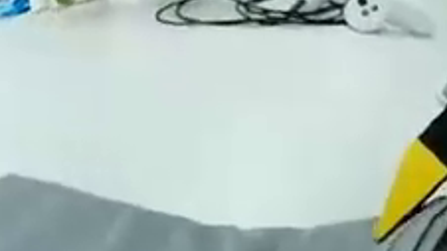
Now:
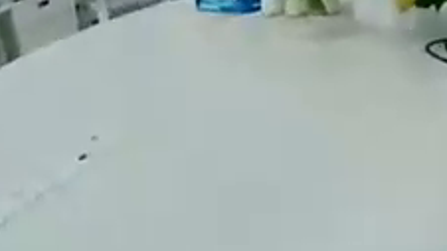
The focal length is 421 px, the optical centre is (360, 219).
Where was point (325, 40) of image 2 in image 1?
[77, 26]
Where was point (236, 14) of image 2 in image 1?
[12, 17]
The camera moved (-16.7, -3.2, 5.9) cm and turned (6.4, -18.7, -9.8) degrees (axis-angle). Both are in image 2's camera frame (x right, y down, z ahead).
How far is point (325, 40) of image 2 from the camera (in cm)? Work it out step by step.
Match in image 1: (77, 26)
Lens distortion: too large to triangulate
Depth by eye: about 58.8 cm
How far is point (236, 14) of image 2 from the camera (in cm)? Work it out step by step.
Match in image 1: (12, 17)
Lens distortion: too large to triangulate
Depth by eye: about 71.8 cm
